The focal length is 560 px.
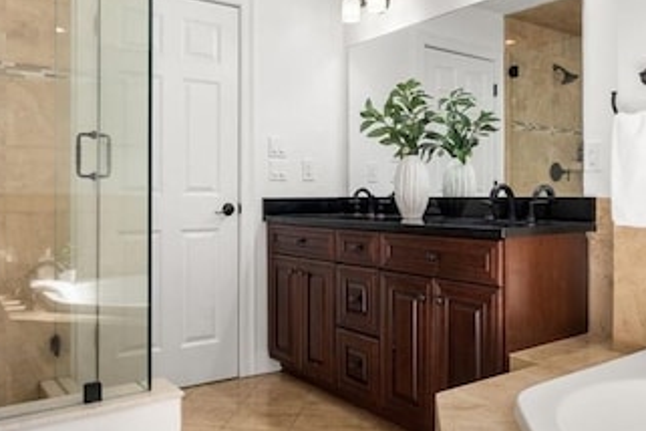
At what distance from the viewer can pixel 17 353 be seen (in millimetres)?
1937

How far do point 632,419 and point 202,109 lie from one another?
88.8 inches

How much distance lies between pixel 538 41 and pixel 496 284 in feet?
3.60

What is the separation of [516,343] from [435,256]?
0.40 metres

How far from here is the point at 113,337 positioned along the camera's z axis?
1.59 m

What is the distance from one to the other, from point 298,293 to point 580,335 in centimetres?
127

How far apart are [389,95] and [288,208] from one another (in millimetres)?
826

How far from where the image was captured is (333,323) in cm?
257

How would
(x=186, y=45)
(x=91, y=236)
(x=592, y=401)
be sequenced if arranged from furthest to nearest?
1. (x=186, y=45)
2. (x=91, y=236)
3. (x=592, y=401)

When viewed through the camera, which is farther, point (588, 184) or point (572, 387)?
point (588, 184)

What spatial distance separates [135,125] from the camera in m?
1.63

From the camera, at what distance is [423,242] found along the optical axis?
2.13 meters

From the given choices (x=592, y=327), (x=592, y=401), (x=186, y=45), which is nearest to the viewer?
(x=592, y=401)

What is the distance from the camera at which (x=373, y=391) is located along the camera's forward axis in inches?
93.2

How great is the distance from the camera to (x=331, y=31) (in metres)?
3.29

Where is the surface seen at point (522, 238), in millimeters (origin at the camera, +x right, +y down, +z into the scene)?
(663, 73, 1908)

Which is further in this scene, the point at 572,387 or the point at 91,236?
the point at 91,236

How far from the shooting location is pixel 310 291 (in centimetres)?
271

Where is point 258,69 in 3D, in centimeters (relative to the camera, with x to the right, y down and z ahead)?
(-36, -80, 300)

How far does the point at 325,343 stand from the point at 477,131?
121cm

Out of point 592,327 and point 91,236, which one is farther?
point 592,327

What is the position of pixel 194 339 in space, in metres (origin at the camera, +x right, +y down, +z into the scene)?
(-0.67, 0.63, 2.86)

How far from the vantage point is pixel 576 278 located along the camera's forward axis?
6.87 feet
